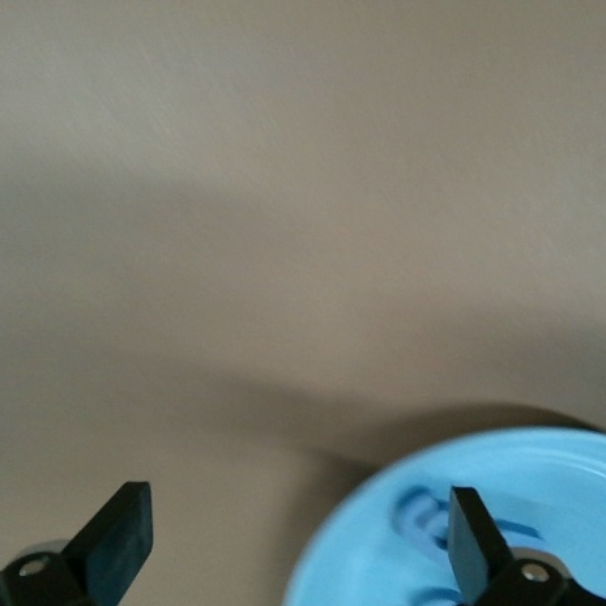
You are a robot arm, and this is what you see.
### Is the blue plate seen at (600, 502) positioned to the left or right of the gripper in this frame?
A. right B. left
A

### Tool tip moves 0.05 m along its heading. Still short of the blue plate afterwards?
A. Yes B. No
B

